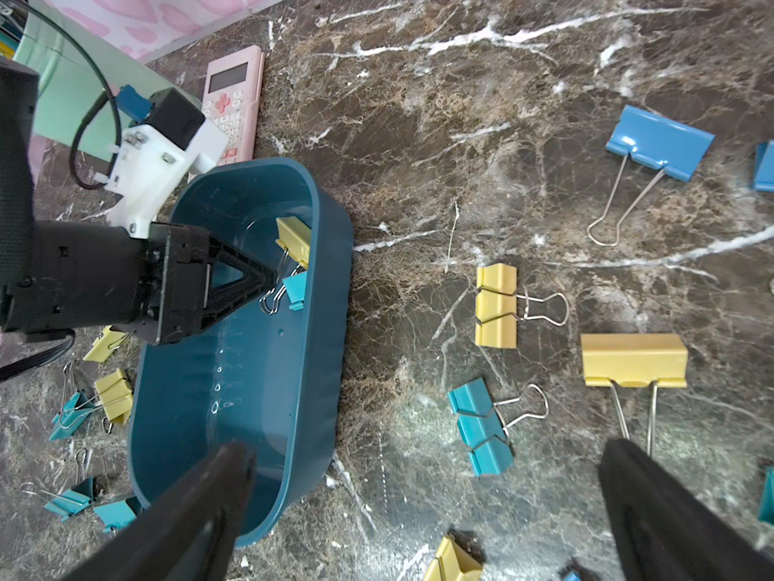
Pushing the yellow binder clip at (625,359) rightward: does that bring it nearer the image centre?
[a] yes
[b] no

b

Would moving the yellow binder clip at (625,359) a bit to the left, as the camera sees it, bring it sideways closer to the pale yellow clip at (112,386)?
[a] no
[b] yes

b

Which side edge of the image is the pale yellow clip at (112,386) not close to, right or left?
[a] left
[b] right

b

